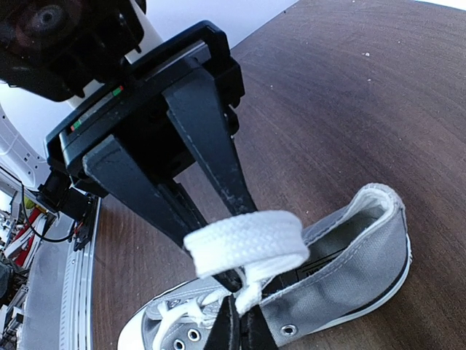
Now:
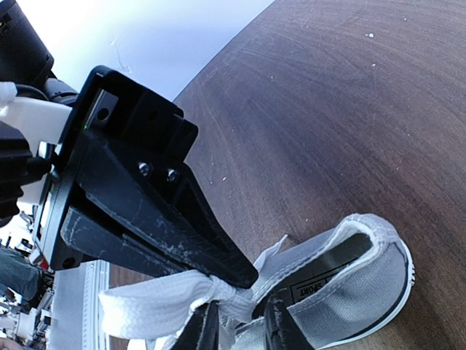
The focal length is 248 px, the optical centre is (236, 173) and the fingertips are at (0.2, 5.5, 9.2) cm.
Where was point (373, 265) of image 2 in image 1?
[386, 227]
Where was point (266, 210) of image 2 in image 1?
[267, 204]
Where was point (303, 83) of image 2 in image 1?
[303, 92]
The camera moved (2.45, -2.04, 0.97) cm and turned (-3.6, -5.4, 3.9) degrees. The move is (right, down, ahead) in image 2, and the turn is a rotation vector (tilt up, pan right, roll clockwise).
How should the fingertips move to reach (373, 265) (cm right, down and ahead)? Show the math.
In image 1: (386, 227)
Lens distortion: too large to triangulate
Estimated depth ≈ 7.6 cm
Right of the camera ≈ 5.0 cm
Down from the camera ≈ 3.3 cm
From the fingertips = (right, down, depth) − fingertips = (5.0, 3.3, 7.6) − (0.2, 5.5, 9.2) = (4.8, -2.2, -1.6) cm
Between the fingers? no
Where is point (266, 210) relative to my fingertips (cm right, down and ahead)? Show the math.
In image 1: (267, 204)
Lens distortion: small
Corrected for the turn = (267, 204) rotated by (3.6, 5.4, -3.9) degrees = (292, 186)
Shift in x = 292 − 266 = 26 px
Pixels from centre = 292 − 236 = 56 px
Depth = (focal length × move right − pixels from centre × move ahead) / shift = (248 × 2.45 − 56 × 0.97) / 26 = (607.6 − 54.32) / 26 = 553.28 / 26 = 21.3 cm
Right of the camera = (x − centre x) × depth / focal length = (266 − 236) × 21.3 / 248 = 2.6 cm
Down from the camera = (y − centre y) × depth / focal length = (210 − 173) × 21.3 / 248 = 3.2 cm
From the fingertips = (right, down, depth) − fingertips = (2.6, 3.2, 21.3) − (0.2, 5.5, 9.2) = (2.4, -2.3, 12.1) cm
Between the fingers? no
